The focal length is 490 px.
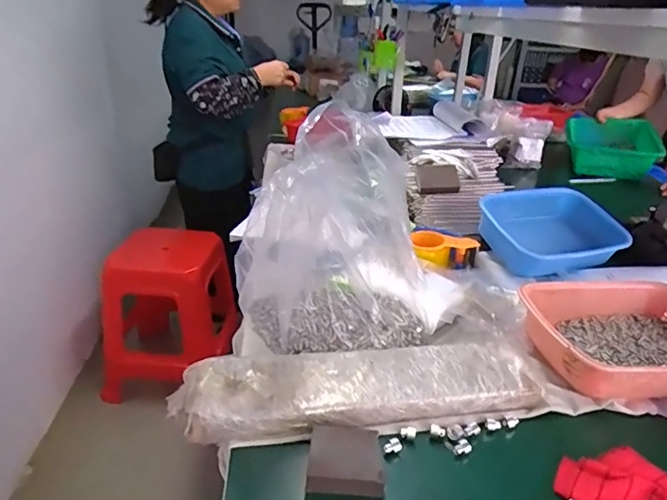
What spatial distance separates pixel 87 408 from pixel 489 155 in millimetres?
1376

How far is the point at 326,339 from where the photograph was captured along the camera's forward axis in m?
0.692

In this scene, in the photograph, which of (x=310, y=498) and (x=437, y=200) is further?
(x=437, y=200)

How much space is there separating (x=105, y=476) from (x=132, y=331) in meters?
0.456

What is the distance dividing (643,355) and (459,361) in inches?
11.16

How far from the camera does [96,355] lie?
1685mm

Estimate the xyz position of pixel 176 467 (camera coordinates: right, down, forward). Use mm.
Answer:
(-509, 707, 1611)

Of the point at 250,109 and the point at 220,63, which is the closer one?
the point at 220,63

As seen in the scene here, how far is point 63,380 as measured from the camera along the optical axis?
4.900ft

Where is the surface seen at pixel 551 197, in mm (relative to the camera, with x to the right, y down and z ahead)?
(480, -116, 1073)

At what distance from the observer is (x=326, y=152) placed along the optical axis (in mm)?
633

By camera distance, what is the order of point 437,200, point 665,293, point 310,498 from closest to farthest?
point 310,498 → point 665,293 → point 437,200

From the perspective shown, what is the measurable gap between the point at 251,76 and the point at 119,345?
0.861m

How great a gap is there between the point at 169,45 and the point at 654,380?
4.657 ft

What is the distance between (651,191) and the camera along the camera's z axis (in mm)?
1379

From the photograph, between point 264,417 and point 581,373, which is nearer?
point 264,417

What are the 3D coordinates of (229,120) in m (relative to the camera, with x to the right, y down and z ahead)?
(-0.306, -0.380, 1.452)

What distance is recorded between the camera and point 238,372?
0.605m

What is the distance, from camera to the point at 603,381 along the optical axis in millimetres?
615

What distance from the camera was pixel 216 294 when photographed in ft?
5.611

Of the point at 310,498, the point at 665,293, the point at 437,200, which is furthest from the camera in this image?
the point at 437,200

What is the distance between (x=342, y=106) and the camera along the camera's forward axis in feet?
2.116

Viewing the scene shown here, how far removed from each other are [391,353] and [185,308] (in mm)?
949
